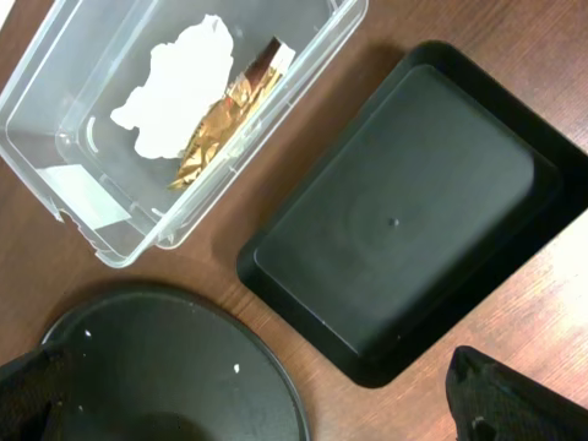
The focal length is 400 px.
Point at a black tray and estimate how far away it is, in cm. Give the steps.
Position in the image: (448, 183)
Endpoints: (313, 343), (521, 104)
Size in the image = √((521 − 313)² + (343 − 104)²) = 317 px
Real size ≈ 28.2 cm
Distance = focal length × real size / size in the image = 400 × 28.2 / 317 = 35.6 cm
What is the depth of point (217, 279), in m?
0.441
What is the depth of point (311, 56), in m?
0.322
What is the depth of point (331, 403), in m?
0.429
